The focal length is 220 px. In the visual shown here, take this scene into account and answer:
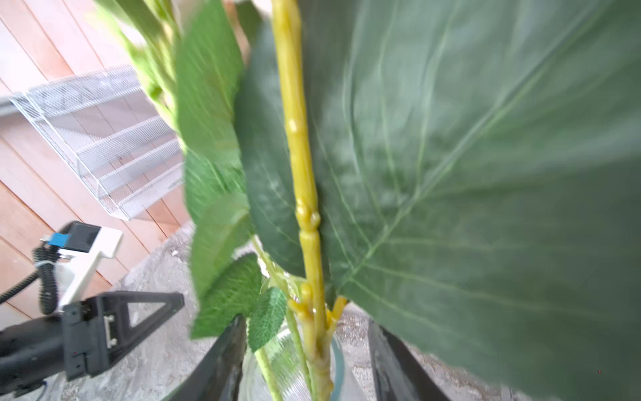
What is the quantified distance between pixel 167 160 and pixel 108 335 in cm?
60.1

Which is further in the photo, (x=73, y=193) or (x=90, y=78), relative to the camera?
(x=73, y=193)

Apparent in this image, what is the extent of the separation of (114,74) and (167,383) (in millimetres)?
657

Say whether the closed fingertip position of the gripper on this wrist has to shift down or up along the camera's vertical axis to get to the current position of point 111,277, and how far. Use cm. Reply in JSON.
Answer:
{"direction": "down", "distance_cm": 17.2}

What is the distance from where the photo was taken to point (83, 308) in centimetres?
22.4

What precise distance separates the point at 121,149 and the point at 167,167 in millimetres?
143

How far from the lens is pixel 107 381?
0.383 meters

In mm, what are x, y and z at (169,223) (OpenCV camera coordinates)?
(-470, 88, 781)

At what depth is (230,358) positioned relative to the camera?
73mm

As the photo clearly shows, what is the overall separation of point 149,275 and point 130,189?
0.755ft

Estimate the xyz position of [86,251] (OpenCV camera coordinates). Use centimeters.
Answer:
(-25.3, 6.0, 25.9)

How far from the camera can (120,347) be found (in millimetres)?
216

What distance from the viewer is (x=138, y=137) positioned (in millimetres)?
607

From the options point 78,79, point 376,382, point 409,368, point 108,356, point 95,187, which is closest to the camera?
point 409,368

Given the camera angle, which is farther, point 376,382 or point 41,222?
point 41,222

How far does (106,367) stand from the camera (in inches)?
8.04

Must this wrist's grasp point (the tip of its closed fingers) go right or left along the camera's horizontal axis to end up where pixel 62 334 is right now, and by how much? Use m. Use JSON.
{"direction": "left", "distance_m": 0.233}

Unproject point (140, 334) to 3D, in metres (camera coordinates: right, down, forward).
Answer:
(-0.167, 0.132, 0.228)

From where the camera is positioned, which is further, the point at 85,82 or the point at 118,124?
the point at 118,124

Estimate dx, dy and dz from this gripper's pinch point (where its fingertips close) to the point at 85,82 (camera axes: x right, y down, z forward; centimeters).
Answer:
(-50.5, -29.8, 42.1)

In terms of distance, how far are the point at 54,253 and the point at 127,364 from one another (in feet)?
0.883

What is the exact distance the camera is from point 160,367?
0.376 m

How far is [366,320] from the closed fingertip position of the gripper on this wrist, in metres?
0.289

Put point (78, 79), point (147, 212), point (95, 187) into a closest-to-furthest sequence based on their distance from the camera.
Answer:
point (78, 79), point (95, 187), point (147, 212)

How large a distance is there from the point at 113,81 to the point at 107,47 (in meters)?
0.158

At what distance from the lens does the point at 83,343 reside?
21.0cm

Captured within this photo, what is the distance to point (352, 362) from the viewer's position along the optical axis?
301 mm
